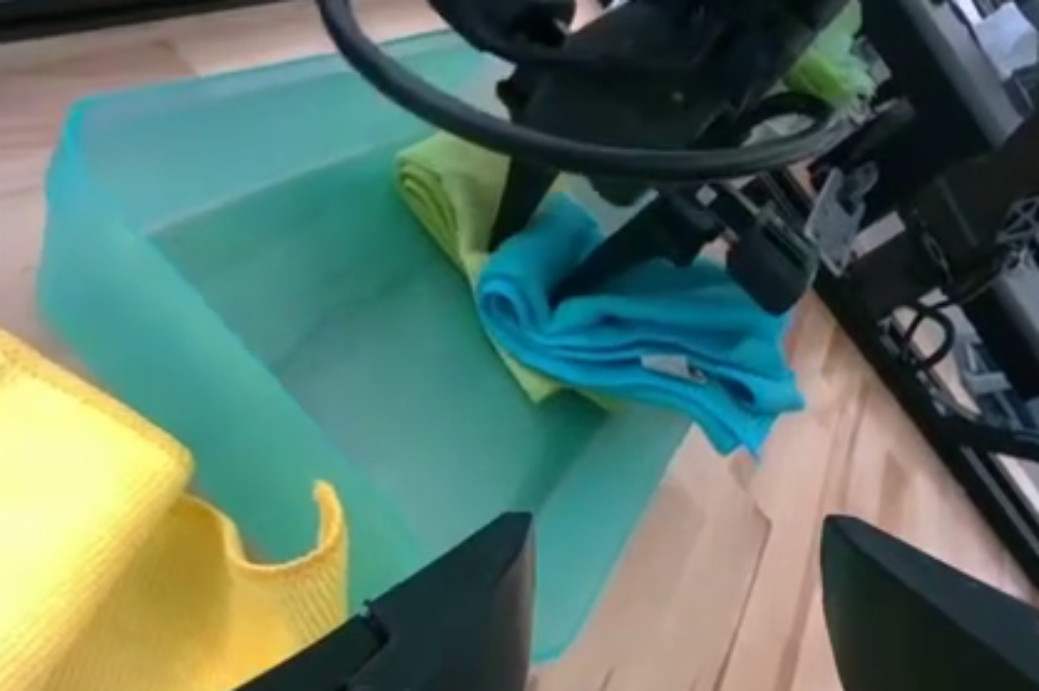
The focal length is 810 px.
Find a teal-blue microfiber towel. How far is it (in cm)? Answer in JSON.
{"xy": [667, 339], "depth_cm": 32.7}
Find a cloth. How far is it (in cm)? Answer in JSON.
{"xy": [33, 585], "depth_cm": 17.0}
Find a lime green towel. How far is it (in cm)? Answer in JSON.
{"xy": [828, 75], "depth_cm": 40.1}
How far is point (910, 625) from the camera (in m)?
0.08
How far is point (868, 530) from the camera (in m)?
0.10
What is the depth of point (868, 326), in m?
0.67
